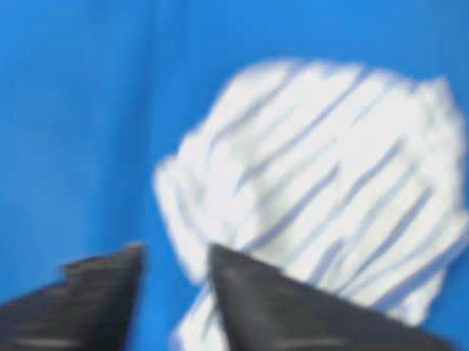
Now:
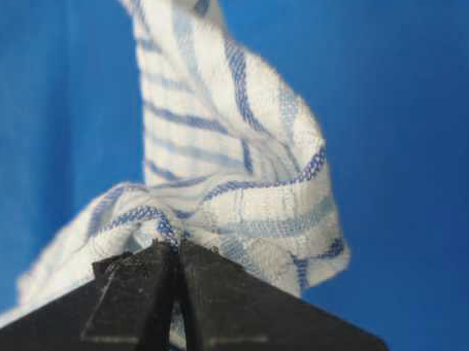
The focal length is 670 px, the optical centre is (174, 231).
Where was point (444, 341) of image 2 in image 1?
out of view
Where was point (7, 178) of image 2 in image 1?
[84, 114]
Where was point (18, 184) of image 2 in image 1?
[94, 121]
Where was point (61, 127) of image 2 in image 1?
[147, 70]
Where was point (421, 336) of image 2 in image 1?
out of view
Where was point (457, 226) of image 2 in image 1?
out of view
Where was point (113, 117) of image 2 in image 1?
[204, 65]
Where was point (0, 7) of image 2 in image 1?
out of view
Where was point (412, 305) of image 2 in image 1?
out of view
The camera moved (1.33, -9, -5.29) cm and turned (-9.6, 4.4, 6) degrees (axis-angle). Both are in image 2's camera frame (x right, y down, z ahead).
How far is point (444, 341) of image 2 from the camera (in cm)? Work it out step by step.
Same point in image 1: out of view, so can't triangulate
Depth by eye ~ 37.6 cm
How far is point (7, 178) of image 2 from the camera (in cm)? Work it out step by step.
Same point in image 1: (84, 114)
Lens distortion: small
With the camera's turn undone = (84, 114) rotated by (9.6, -4.4, -6) degrees = (7, 5)
Parallax in y = 5 - 178 = -173 px
Pixels from centre = 5 - 231 = -226 px
Depth = (focal length * move down - pixels from centre * move ahead) / parallax = (670 * (-9) - (-226) * (-5.29)) / (-173) = (-6030 - 1195.54) / (-173) = -7225.54 / (-173) = 41.8 cm
